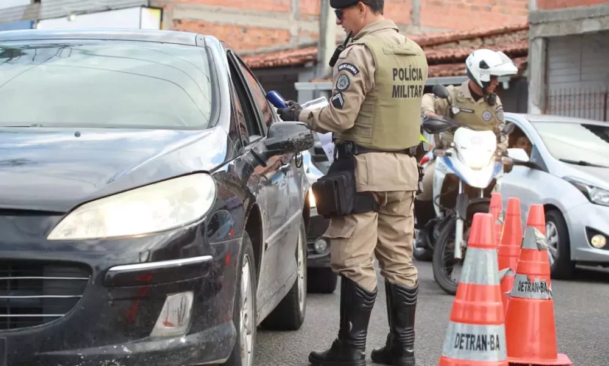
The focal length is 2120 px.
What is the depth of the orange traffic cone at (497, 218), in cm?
1489.1
